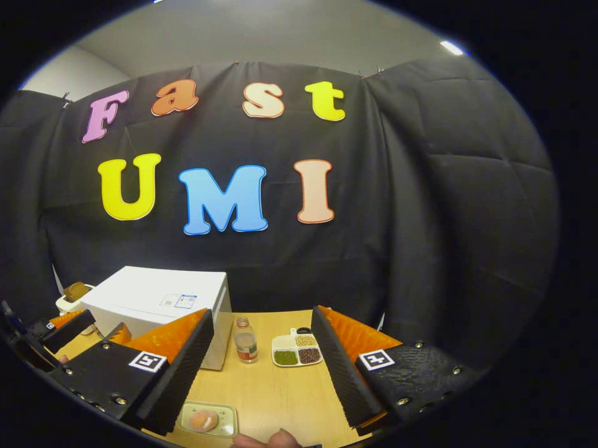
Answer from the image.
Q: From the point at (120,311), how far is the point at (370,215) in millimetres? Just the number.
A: 953
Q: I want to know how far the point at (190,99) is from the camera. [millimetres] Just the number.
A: 600
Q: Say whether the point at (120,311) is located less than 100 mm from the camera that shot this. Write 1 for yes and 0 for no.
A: 0
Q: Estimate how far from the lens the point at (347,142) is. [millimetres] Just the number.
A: 801
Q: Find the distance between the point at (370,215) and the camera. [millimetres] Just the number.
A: 831
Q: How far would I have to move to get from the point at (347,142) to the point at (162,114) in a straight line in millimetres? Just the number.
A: 811
